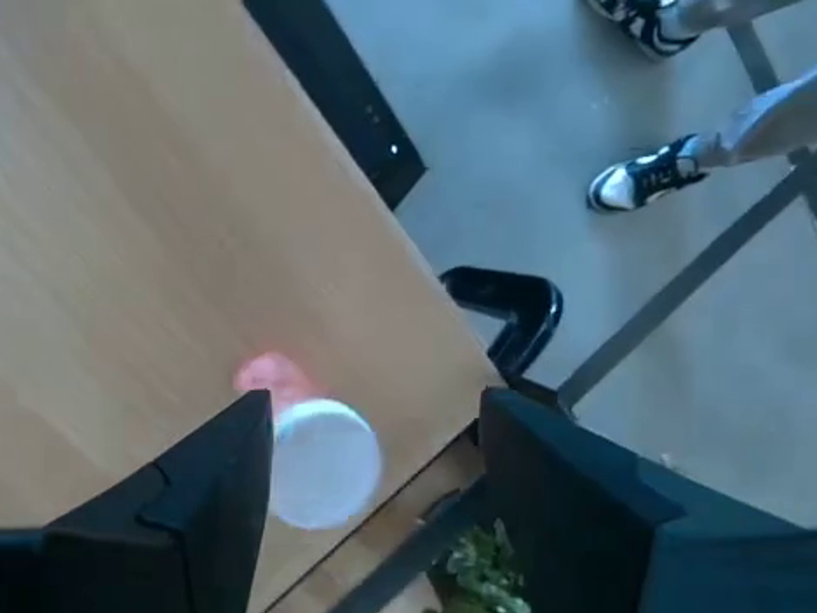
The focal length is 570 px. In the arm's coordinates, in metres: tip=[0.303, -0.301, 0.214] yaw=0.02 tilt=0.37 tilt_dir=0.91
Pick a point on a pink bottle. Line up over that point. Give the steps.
Pink bottle: at (307, 448)
Where the gripper would land: (313, 355)
Error right in the picture ≈ -0.014 m
Error up in the picture ≈ -0.009 m
Picture right, in the arm's axes = (cos(yaw), sin(yaw)) = (cos(0.02), sin(0.02)) = (1.000, 0.020)
Picture up, in the arm's axes = (-sin(yaw), cos(yaw)) = (-0.020, 1.000)
Move = error right × picture right + error up × picture up = -0.014 × (1.000, 0.020) + (-0.009) × (-0.020, 1.000) = (-0.014, -0.009) m
Target = tip + move = (0.303, -0.301) + (-0.014, -0.009) = (0.289, -0.310) m
Length of the move = √((-0.014)² + (-0.009)²) = 0.017 m
Already lined up (within 0.02 m)? 0.017 < 0.02, so yes
